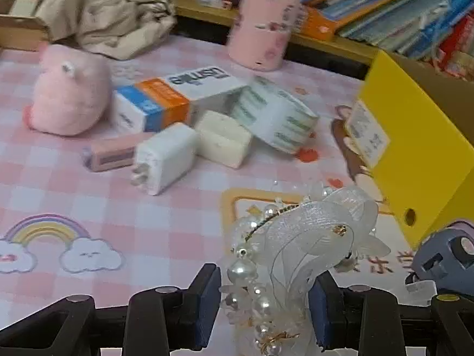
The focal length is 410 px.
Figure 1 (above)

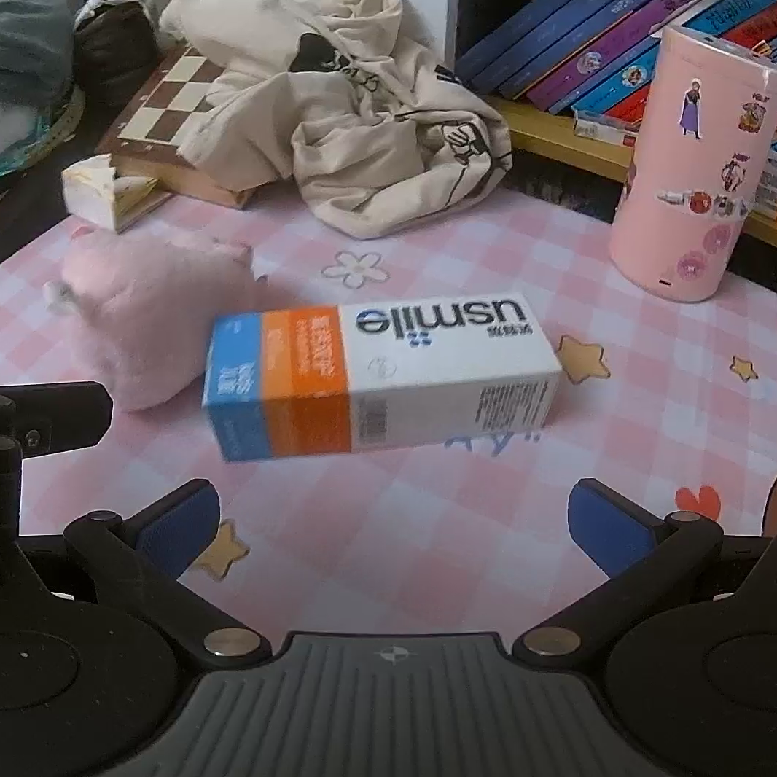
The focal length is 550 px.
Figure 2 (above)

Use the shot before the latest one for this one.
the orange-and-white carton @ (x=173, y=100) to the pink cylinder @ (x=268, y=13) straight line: 23.7cm
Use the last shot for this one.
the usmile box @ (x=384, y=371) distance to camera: 21.6cm
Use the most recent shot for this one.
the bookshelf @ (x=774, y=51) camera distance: 29.6cm
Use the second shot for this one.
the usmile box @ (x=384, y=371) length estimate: 14.6cm
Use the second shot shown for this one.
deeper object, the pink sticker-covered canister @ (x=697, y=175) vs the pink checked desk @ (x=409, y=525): the pink sticker-covered canister
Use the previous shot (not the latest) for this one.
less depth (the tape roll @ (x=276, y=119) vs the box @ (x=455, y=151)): the box
